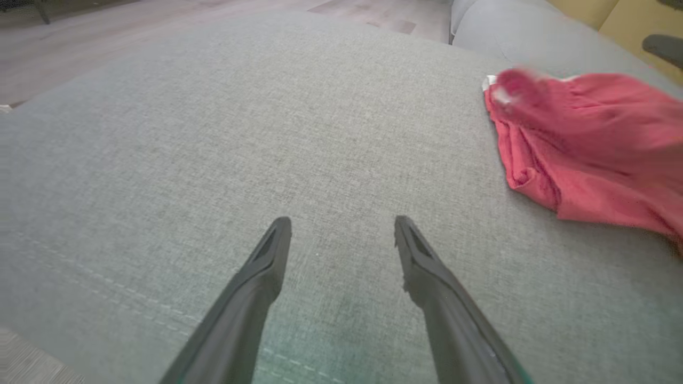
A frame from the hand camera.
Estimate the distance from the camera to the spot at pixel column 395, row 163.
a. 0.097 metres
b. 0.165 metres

b

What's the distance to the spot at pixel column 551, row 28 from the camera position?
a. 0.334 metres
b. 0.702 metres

b

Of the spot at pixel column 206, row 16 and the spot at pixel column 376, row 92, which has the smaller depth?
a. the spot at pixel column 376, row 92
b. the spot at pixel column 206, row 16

a

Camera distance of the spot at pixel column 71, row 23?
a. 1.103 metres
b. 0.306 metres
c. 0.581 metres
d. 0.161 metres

a

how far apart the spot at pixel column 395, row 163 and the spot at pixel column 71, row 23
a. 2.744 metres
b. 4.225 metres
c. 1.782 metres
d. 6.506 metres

c

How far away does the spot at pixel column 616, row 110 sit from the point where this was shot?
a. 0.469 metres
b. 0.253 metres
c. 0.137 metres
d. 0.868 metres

c

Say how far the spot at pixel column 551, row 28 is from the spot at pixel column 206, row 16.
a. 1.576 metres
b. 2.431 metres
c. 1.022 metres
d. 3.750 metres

a

